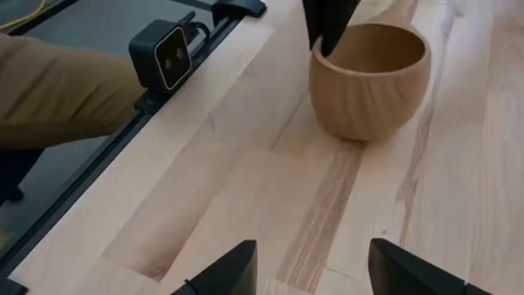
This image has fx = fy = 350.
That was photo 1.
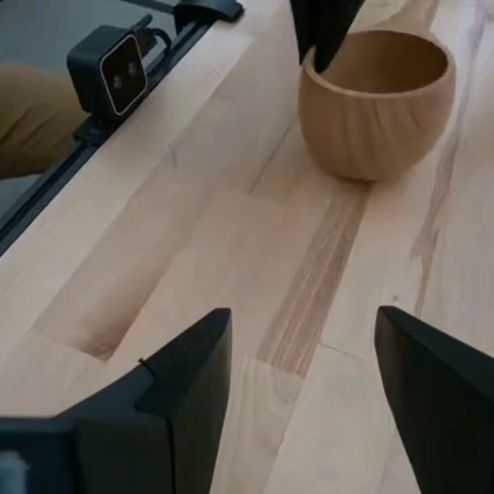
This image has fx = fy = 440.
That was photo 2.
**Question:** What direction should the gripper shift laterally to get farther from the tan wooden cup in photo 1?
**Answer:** left

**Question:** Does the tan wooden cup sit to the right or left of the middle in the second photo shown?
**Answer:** right

